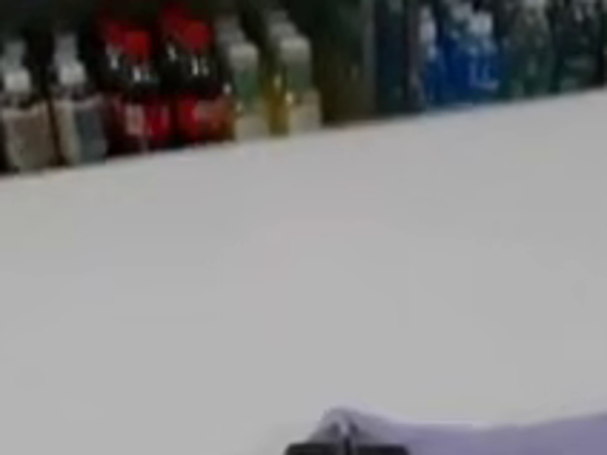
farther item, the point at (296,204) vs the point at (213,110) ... The point at (213,110).
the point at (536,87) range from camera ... 1368 mm.
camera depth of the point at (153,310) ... 318 mm.
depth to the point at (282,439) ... 264 mm.
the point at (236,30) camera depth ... 1317 mm.
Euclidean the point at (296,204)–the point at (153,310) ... 83 mm.
